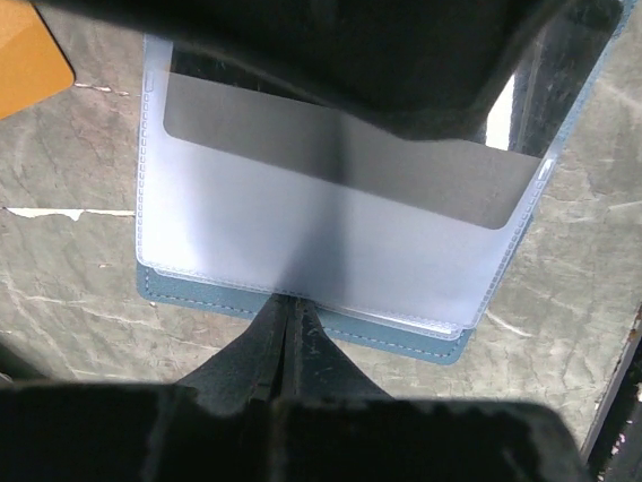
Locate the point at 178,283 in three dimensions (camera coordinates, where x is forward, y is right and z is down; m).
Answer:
(0.145, -0.043, 0.013)

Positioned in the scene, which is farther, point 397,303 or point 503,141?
point 397,303

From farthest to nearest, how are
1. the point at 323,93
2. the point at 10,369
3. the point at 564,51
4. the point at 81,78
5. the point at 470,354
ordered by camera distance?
the point at 10,369, the point at 470,354, the point at 81,78, the point at 564,51, the point at 323,93

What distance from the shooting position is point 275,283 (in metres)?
0.136

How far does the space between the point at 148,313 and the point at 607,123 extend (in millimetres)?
145

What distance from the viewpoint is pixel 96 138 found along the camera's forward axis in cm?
13.1

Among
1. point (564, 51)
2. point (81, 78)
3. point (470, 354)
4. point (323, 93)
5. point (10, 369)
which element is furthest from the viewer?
point (10, 369)

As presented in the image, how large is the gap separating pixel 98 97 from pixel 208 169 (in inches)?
1.44

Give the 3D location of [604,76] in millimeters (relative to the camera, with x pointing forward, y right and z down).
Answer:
(115, 66, -39)

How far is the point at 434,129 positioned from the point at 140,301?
122 mm

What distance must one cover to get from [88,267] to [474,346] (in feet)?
0.415

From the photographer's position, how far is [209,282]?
5.51 inches

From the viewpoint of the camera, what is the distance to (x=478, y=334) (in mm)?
156

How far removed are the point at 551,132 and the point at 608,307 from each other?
68 mm

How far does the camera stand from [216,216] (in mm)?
127

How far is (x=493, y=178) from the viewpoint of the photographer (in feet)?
0.375

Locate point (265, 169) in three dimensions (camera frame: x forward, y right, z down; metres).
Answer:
(0.118, -0.014, -0.017)

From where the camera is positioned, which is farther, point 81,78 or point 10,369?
point 10,369

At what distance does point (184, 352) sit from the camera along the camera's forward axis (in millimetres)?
169

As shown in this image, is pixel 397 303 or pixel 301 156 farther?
pixel 397 303

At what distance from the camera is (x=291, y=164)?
0.117 meters

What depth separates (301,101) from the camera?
0.109 meters

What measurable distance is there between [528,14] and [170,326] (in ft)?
0.471
